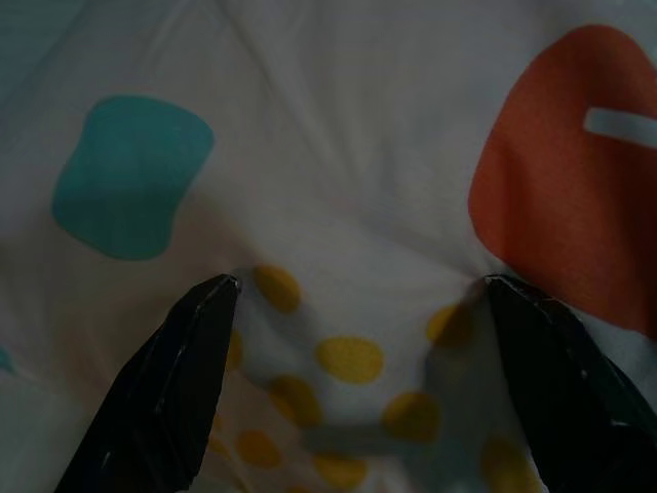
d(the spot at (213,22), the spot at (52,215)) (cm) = 7.4
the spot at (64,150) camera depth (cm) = 12.6
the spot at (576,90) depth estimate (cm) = 9.2
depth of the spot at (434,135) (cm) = 10.1
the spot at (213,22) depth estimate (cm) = 11.5
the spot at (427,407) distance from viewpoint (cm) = 11.1
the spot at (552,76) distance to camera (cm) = 9.4
